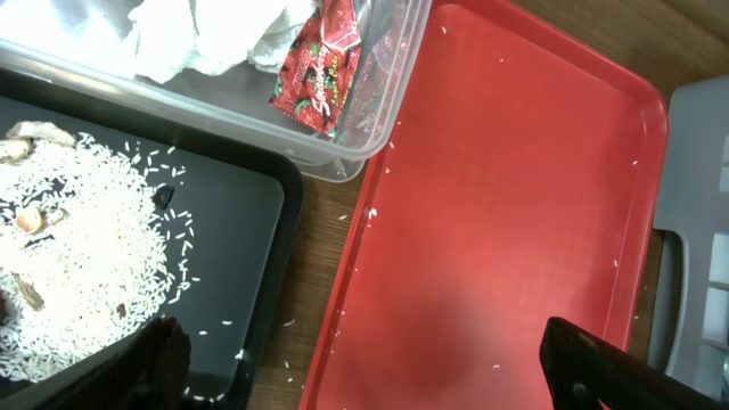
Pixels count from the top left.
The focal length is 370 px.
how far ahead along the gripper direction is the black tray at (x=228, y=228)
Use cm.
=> Approximately 15.9 centimetres.
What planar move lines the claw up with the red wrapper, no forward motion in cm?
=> Left 3.4 centimetres, up 4.0 centimetres.
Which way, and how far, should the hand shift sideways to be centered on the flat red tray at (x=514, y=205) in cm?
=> Right 13.5 centimetres.
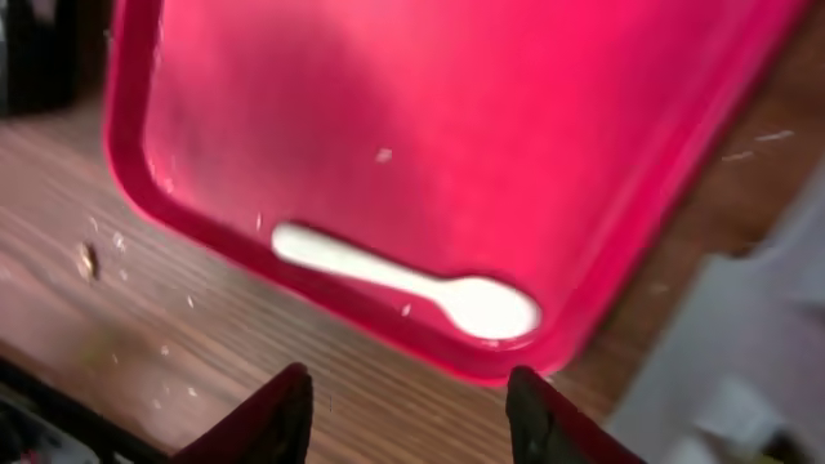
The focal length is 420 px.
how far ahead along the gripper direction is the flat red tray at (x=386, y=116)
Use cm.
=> Approximately 15.4 centimetres.
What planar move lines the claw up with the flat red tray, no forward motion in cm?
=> Left 1.3 centimetres, up 3.4 centimetres.
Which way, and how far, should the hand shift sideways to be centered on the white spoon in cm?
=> Right 0.2 centimetres.
